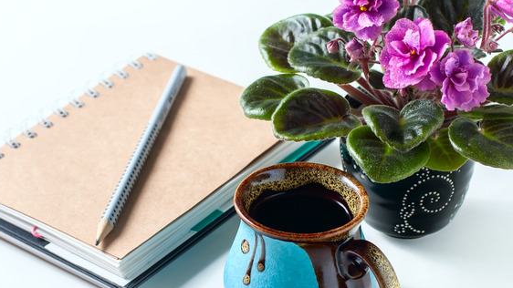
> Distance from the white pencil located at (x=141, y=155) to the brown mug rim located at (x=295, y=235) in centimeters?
19.4
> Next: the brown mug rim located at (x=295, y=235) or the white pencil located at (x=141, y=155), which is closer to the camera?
brown mug rim
